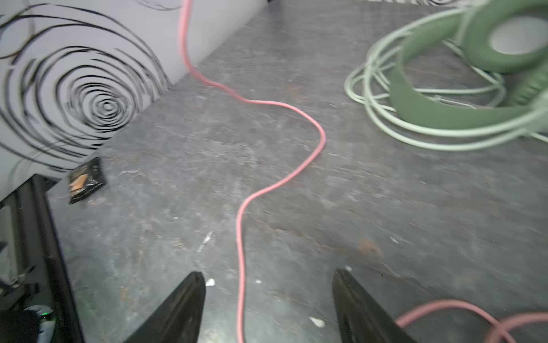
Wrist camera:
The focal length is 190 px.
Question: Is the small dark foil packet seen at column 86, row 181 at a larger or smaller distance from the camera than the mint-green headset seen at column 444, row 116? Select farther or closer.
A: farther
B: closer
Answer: A

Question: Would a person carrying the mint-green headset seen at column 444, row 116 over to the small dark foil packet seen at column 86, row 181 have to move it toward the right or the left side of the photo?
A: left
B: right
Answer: A

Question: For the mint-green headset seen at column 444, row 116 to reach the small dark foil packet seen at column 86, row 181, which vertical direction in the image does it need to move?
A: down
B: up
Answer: A

